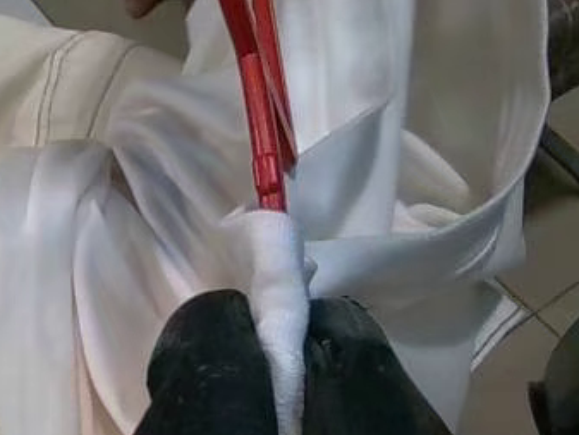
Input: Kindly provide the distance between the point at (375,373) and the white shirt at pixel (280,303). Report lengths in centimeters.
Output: 1.5 cm
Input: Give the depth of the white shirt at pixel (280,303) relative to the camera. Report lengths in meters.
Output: 0.083 m
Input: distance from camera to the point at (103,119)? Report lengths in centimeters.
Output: 34.5 cm
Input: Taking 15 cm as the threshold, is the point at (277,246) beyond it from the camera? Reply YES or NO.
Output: NO
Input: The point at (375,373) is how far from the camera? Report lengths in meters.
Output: 0.074 m
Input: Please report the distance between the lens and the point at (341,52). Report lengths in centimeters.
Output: 14.5 cm
